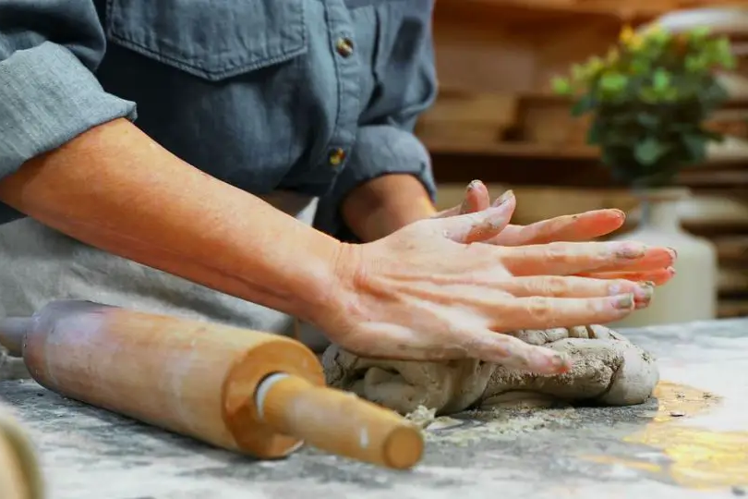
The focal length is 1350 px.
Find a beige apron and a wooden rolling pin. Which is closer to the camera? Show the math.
Beige apron: pixel (60, 274), depth: about 116.2 cm
Wooden rolling pin: pixel (205, 381), depth: about 83.8 cm
Comparison: 83.8 < 116.2
Closer: wooden rolling pin
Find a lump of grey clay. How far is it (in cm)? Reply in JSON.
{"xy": [499, 383], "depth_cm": 96.6}
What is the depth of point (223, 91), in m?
1.154
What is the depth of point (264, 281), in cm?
97.8
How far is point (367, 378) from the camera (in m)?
0.975
